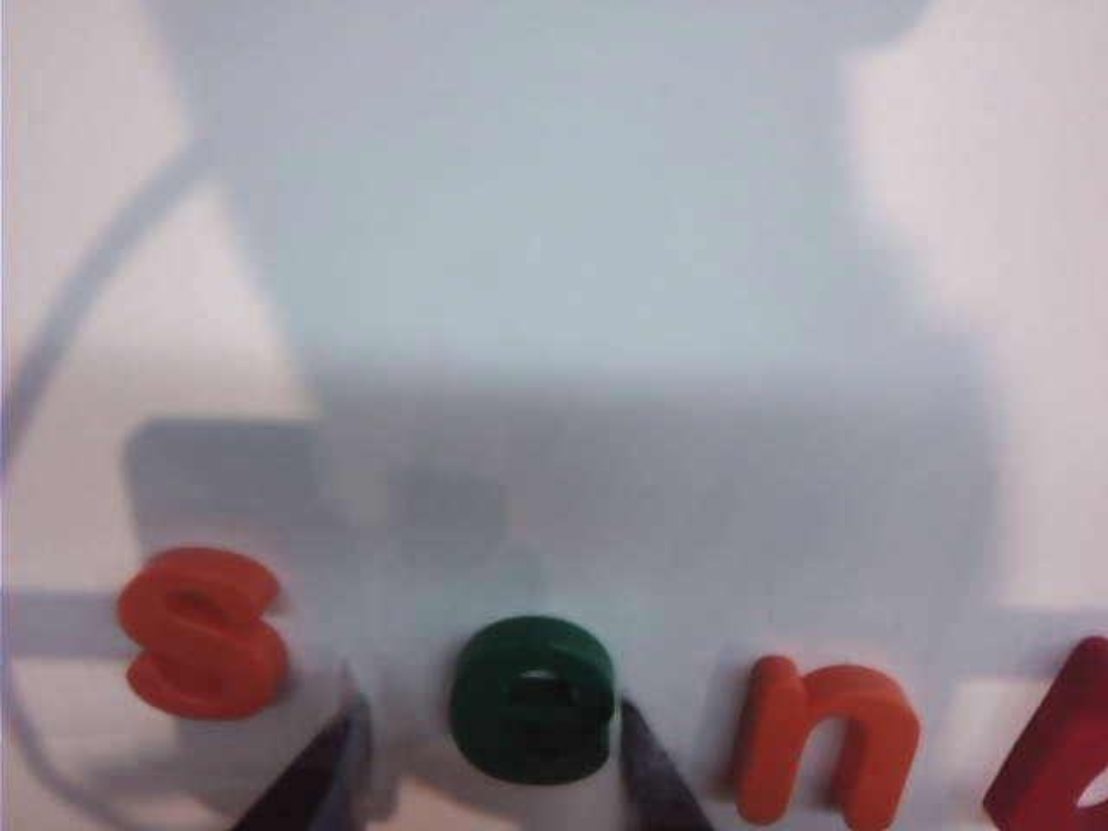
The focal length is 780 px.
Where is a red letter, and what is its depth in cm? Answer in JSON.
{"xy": [213, 662], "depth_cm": 10.4}
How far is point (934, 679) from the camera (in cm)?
10.9
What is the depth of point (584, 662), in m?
0.103
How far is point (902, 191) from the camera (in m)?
0.087
